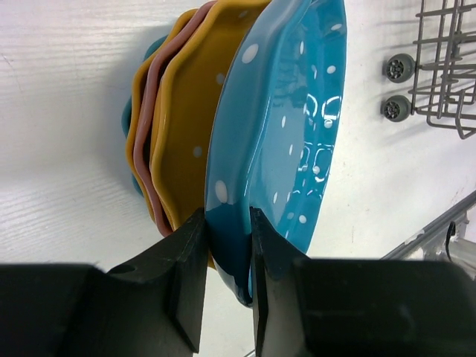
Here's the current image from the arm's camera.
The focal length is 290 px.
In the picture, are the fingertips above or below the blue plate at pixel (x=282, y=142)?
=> Below.
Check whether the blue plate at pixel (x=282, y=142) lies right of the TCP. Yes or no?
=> Yes.
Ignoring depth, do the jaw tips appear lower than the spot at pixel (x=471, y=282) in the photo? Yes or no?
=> No.
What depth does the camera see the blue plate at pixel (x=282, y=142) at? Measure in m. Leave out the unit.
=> 0.206
